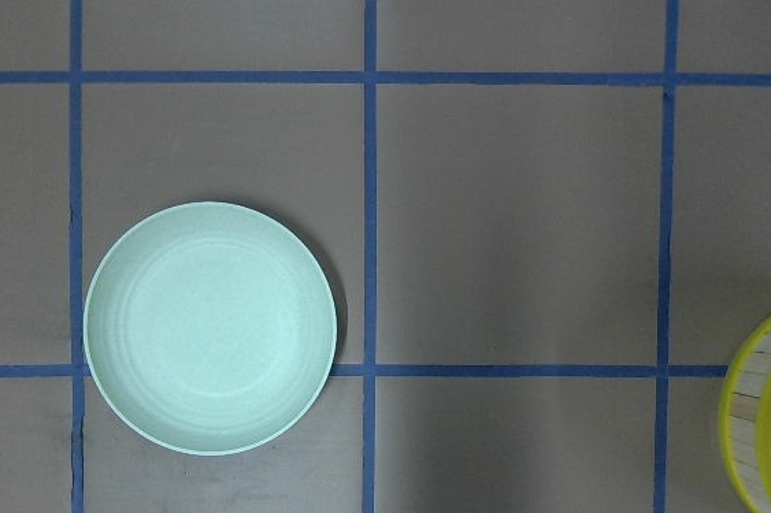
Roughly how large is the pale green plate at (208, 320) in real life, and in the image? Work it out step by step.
Physical span ~ 19.9 cm
Edges: (120, 239), (298, 417)
Span in the image = sqrt((298 - 120)**2 + (417 - 239)**2) = 252 px
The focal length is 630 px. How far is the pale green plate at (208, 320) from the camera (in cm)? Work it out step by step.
Depth = focal length * physical span / span in the image = 630 * 19.9 / 252 = 49.8 cm
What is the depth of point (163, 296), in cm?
52.1
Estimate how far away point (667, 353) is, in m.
0.526
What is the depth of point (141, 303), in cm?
51.9
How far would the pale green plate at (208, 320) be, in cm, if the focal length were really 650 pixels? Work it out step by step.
Depth = focal length * physical span / span in the image = 650 * 19.9 / 252 = 51.3 cm
